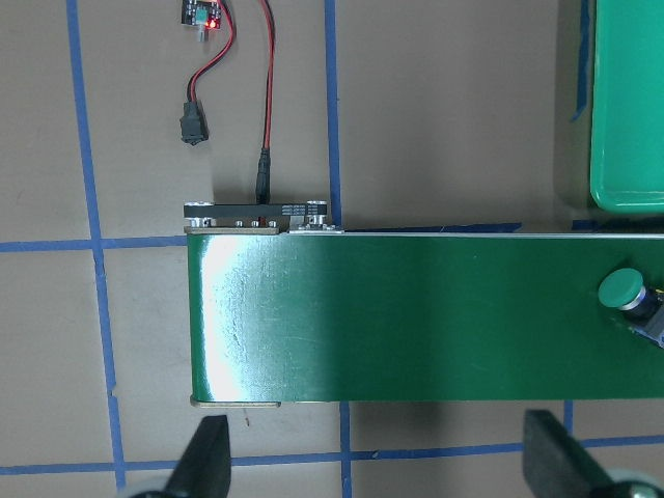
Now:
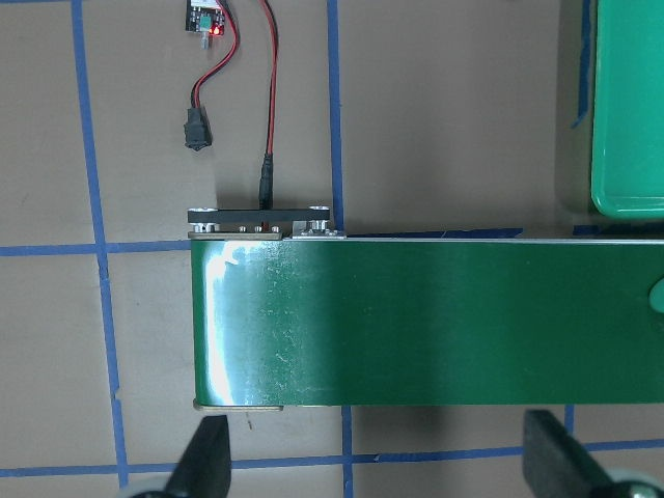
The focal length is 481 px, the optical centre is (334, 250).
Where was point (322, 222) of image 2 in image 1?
[319, 217]
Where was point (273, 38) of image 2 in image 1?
[270, 32]
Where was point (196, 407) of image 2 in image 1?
[193, 403]
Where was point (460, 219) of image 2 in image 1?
[458, 214]
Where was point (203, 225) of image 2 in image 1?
[200, 220]
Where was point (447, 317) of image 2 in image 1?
[446, 313]
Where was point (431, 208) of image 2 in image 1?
[429, 202]
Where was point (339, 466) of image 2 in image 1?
[338, 463]
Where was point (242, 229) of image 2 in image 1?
[238, 224]
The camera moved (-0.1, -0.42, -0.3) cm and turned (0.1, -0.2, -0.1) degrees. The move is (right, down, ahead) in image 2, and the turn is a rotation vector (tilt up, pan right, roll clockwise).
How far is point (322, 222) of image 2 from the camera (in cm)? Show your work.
Same point in image 1: (319, 217)
Lens distortion: small
Corrected for the turn = (319, 217) rotated by (-0.1, 0.2, 0.1) degrees = (321, 218)
Shift in y = 218 - 222 = -4 px, too small to triangulate
Depth by eye ≈ 44.3 cm
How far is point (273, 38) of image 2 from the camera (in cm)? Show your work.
Same point in image 1: (270, 32)
Lens distortion: small
Corrected for the turn = (270, 32) rotated by (-0.1, 0.2, 0.1) degrees = (272, 33)
Shift in y = 33 - 38 = -5 px, too small to triangulate
Depth by eye ≈ 45.8 cm
